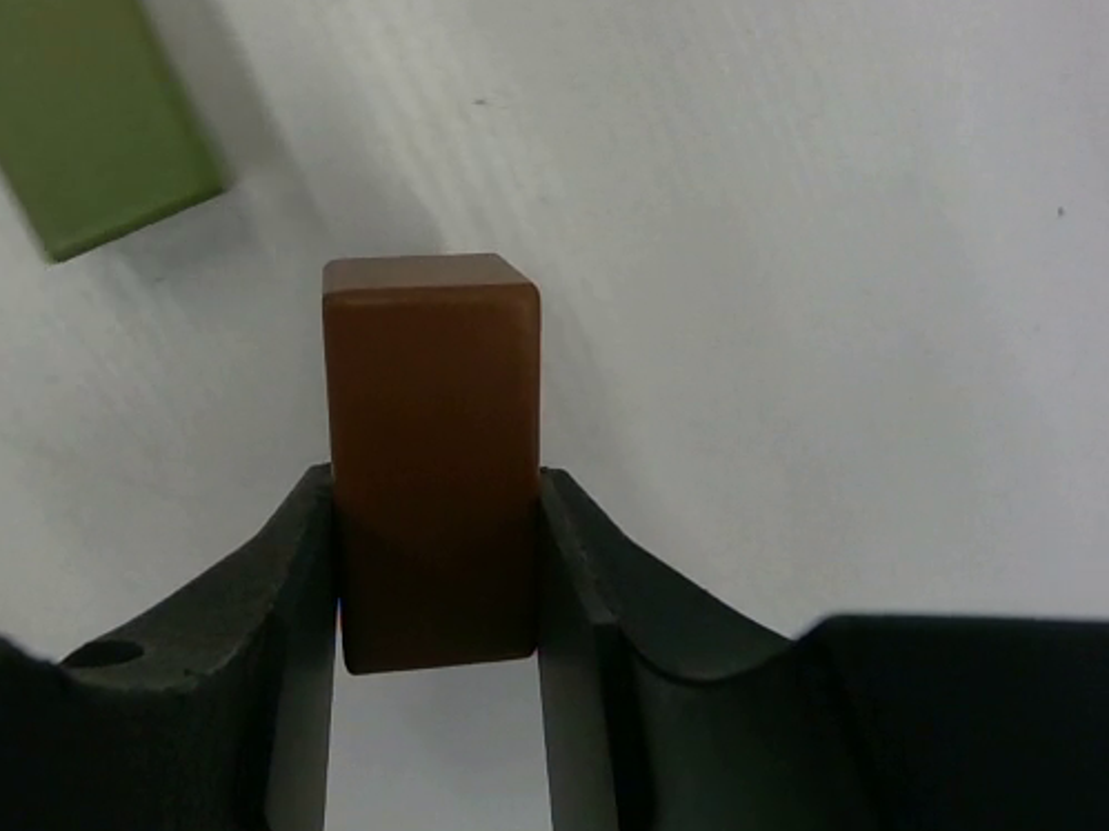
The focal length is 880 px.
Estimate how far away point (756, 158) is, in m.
0.172
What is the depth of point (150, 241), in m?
0.161
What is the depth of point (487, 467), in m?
0.122
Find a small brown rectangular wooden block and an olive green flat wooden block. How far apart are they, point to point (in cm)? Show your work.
Small brown rectangular wooden block: at (432, 392), depth ~ 11.8 cm
Olive green flat wooden block: at (25, 27), depth ~ 12.4 cm
Difference in the image plane ~ 7.8 cm
Depth difference = 12.4 - 11.8 = 0.6 cm
Total distance = sqrt(difference in the image plane**2 + depth difference**2) = sqrt(7.8**2 + 0.6**2) = 7.8 cm
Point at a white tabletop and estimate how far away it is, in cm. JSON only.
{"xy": [794, 152], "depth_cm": 17.3}
